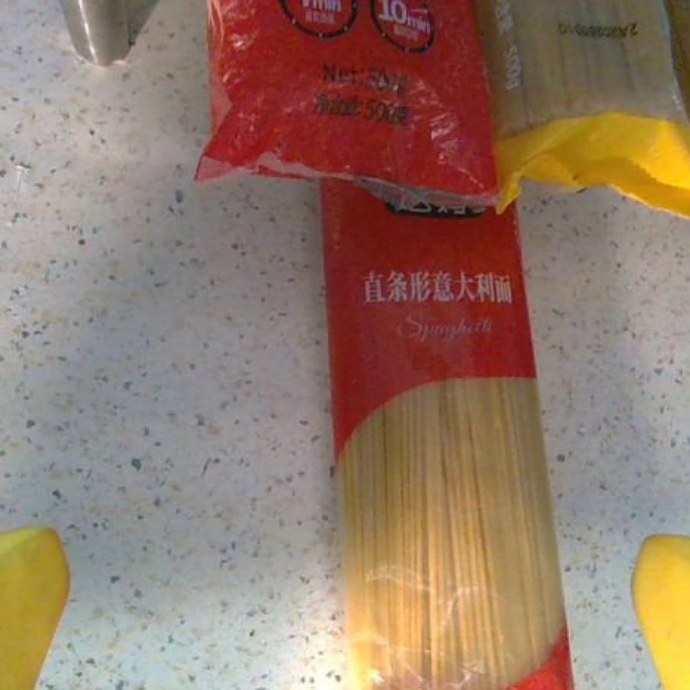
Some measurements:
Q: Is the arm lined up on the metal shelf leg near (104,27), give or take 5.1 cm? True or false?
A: false
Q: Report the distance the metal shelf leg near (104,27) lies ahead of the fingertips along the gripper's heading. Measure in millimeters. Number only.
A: 177
